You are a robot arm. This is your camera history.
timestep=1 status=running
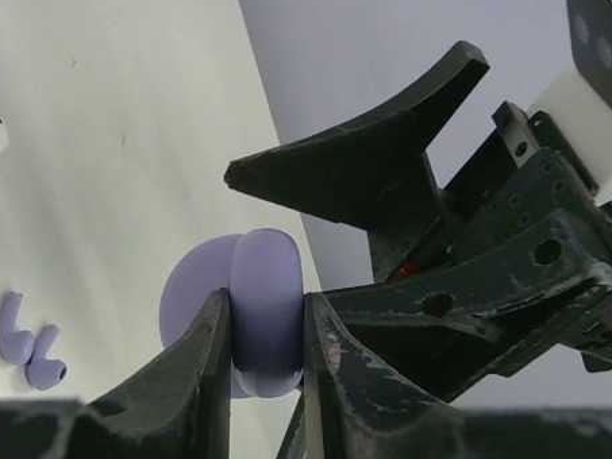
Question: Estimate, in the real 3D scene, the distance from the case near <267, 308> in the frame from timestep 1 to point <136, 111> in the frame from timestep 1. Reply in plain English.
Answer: I'd say 28.5 cm.

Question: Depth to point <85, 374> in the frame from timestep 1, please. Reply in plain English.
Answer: It's about 27.0 cm away.

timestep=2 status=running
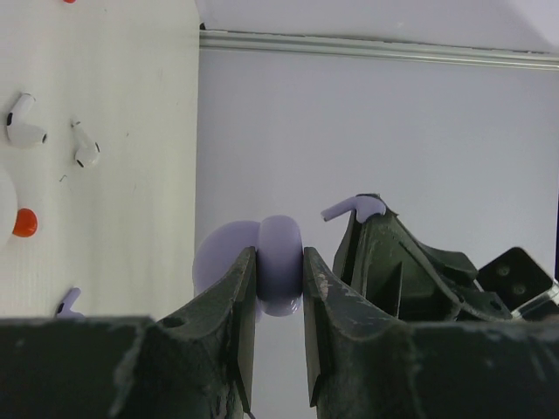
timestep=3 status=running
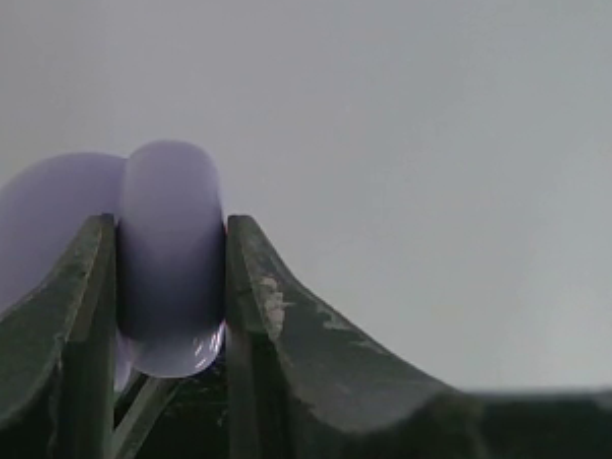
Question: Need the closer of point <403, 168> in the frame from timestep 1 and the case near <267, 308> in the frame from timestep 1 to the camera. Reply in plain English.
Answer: The case near <267, 308> in the frame from timestep 1, by the look of it.

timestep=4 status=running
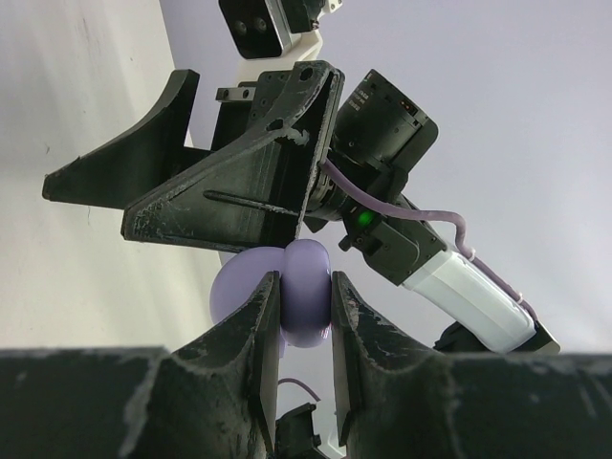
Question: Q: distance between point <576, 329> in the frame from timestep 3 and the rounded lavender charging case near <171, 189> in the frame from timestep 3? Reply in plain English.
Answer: roughly 90.3 cm

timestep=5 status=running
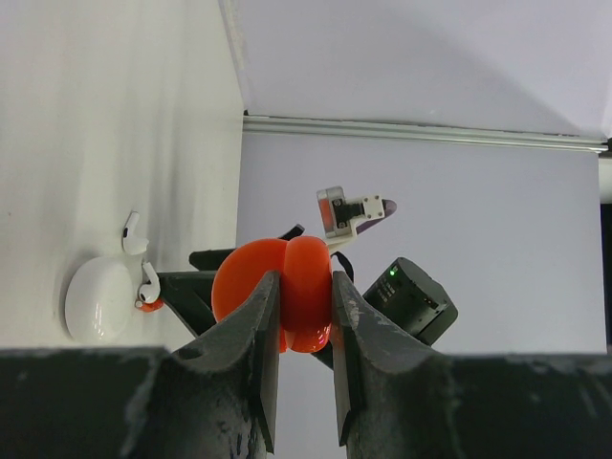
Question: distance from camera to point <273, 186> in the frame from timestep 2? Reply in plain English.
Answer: It's 80.2 cm away.

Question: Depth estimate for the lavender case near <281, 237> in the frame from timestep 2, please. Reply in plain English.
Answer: Approximately 14.2 cm.

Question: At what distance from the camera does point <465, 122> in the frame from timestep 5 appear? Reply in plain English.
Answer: Around 89.1 cm.

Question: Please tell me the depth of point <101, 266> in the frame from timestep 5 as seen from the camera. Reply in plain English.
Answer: Estimated at 20.4 cm.

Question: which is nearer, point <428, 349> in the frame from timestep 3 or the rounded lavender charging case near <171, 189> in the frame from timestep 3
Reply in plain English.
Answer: The rounded lavender charging case near <171, 189> in the frame from timestep 3, by the look of it.

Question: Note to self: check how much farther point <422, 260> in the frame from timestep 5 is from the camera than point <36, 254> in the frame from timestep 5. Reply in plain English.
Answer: The gap is 73.1 cm.

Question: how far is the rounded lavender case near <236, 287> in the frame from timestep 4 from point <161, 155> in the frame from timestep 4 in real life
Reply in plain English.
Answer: ~13.7 cm

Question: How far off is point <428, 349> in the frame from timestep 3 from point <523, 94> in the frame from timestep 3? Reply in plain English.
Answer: Just about 29.9 cm.

